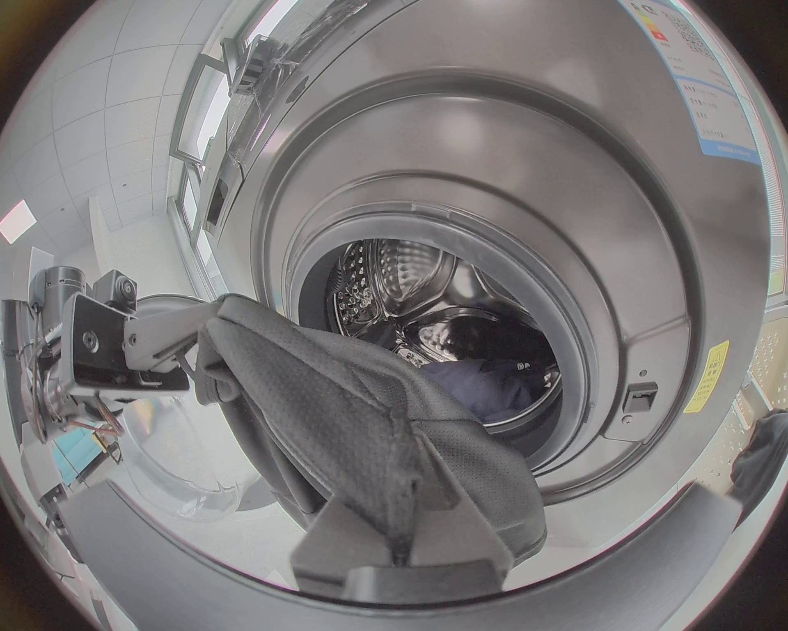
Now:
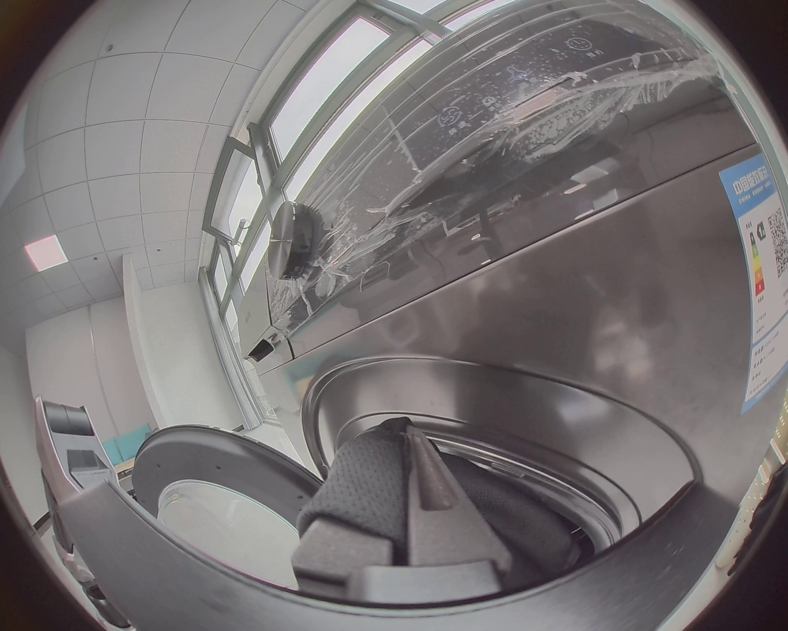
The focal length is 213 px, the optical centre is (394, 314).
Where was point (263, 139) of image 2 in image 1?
[237, 53]
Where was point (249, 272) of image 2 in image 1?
hidden
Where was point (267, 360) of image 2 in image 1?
[223, 211]
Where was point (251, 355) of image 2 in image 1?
[209, 219]
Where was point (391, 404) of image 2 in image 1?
[323, 180]
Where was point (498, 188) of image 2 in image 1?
out of view
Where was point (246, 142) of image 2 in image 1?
[219, 57]
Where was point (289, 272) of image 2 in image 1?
[248, 80]
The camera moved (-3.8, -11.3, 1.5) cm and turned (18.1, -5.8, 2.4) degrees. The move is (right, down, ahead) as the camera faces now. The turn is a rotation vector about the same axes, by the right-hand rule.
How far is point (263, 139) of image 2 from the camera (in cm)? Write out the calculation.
Match in image 1: (237, 53)
Lens distortion: too large to triangulate
Depth by eye ≈ 135.9 cm
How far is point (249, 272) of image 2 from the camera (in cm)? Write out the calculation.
Match in image 1: hidden, so can't triangulate
Depth by eye ≈ 210.2 cm
